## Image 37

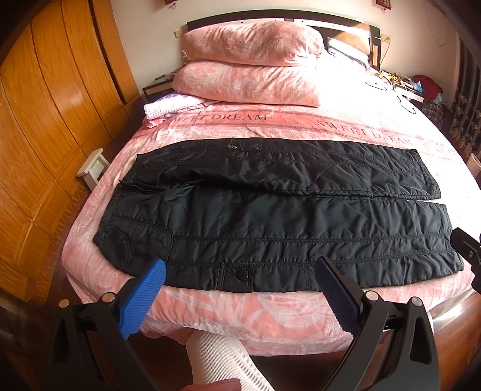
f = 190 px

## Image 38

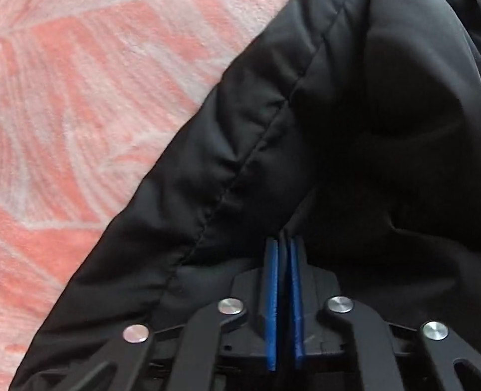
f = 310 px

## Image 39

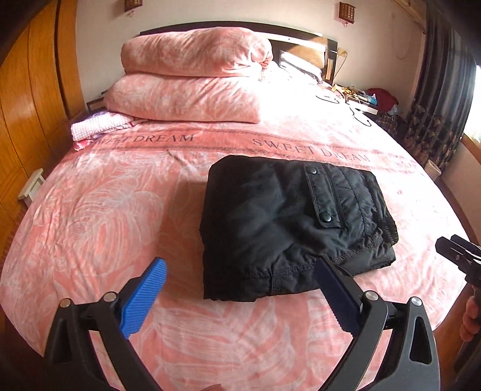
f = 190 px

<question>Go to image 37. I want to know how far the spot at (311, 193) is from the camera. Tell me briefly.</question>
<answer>It's about 344mm away.</answer>
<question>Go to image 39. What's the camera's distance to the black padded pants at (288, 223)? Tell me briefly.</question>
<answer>It's 238mm away.</answer>
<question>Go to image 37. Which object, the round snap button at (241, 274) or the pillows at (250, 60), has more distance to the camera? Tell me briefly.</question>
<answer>The pillows, it's more distant.</answer>
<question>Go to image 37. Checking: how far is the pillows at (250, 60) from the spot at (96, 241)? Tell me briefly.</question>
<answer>approx 778mm</answer>
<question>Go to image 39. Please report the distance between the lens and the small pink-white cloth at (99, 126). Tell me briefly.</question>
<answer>It's about 498mm away.</answer>
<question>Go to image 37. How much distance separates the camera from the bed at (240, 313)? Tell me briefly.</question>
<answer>That's 251mm.</answer>
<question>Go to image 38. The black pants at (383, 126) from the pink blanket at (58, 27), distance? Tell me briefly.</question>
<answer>Roughly 157mm.</answer>
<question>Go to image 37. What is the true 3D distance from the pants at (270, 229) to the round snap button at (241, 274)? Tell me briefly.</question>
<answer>It comes to 95mm.</answer>
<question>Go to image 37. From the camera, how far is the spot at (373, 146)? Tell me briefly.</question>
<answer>Estimated at 420mm.</answer>
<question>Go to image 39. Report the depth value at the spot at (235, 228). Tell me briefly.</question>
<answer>Depth: 221mm.</answer>
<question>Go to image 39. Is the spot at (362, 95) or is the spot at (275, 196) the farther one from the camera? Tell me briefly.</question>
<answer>Farther: the spot at (362, 95)</answer>
